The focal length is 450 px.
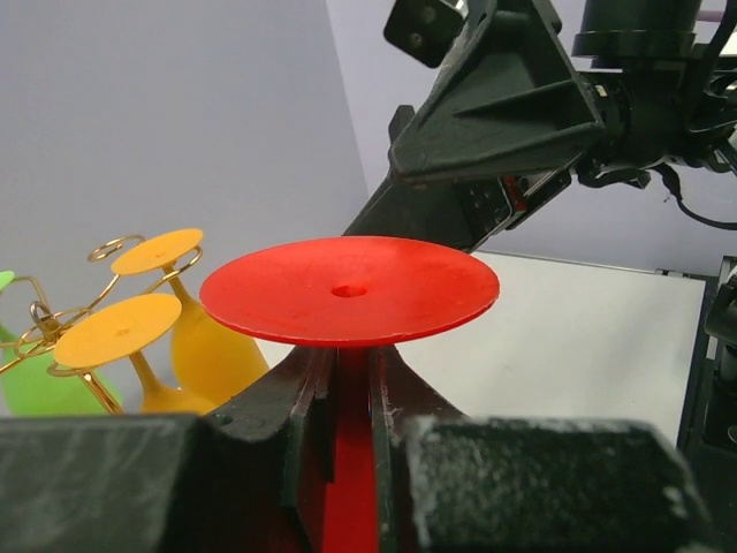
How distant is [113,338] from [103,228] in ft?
1.586

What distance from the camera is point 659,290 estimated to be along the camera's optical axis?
0.724m

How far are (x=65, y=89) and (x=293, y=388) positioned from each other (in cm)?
70.6

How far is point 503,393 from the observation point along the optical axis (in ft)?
2.013

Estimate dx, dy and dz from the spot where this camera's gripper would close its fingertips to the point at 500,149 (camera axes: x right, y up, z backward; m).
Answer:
(0.051, 0.064, -0.013)

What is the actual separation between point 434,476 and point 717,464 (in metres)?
0.590

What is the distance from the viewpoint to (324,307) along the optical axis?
0.334 feet

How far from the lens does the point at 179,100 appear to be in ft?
2.380

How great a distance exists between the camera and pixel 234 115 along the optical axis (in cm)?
81.0

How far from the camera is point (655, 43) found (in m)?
0.223

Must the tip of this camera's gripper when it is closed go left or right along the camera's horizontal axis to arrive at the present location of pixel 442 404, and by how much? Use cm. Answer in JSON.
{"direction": "right", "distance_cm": 1.7}

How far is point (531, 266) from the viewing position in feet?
2.826

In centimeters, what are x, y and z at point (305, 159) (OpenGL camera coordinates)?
(-14.5, 26.0, -96.3)

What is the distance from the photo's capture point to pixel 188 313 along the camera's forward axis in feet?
1.281

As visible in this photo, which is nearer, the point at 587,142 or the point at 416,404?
the point at 416,404

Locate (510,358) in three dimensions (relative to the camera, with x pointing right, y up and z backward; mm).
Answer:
(203, -115, -667)

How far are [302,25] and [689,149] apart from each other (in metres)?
0.829

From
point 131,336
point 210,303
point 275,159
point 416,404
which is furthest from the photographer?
point 275,159

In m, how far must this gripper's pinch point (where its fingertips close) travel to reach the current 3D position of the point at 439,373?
0.546

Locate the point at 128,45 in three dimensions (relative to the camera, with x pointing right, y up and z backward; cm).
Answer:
(-35.9, 34.5, -65.2)

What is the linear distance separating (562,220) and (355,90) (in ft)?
1.733

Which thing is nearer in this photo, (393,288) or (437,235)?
(393,288)

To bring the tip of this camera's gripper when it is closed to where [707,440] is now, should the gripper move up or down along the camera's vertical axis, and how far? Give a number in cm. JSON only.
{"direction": "down", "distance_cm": 15.9}

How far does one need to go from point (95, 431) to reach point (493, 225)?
8.70 inches

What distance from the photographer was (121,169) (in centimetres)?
67.4

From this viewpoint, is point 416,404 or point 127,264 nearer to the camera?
point 416,404

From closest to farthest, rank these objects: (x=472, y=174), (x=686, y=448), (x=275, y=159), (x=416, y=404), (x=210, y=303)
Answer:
(x=416, y=404)
(x=210, y=303)
(x=472, y=174)
(x=686, y=448)
(x=275, y=159)
